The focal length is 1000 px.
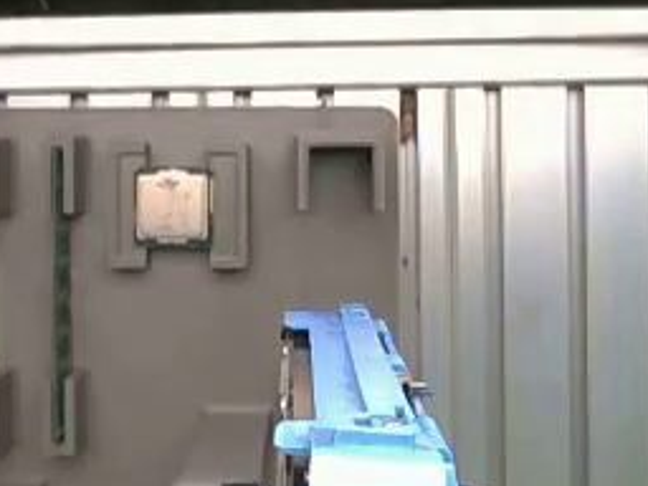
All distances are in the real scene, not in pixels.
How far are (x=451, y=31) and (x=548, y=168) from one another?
81mm

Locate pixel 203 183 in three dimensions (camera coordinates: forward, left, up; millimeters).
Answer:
(463, 56, 28)

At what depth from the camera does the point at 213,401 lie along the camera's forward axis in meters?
0.483

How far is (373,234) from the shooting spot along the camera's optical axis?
0.482 meters

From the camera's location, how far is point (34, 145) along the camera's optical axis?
0.467 m

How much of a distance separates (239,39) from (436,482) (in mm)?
374

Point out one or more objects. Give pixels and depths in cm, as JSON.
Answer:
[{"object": "processor chip", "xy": [173, 208], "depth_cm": 46.4}, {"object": "bright blue carrier", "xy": [358, 474], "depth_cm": 13.0}, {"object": "grey fixture plate", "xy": [244, 398], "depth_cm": 48.3}]

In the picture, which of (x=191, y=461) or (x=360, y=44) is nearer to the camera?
(x=191, y=461)

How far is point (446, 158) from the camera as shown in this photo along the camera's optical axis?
48.4 centimetres

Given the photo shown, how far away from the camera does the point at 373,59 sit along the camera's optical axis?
1.574 ft

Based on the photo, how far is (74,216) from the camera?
46.9 centimetres

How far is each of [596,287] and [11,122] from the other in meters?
0.291

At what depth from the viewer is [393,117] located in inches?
18.75

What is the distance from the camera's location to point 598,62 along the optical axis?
480 millimetres

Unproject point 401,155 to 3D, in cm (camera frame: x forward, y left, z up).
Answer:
(48.7, -3.7, 4.3)

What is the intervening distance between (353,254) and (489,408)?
100 mm

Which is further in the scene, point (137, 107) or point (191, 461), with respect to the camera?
point (137, 107)

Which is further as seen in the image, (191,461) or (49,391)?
(49,391)
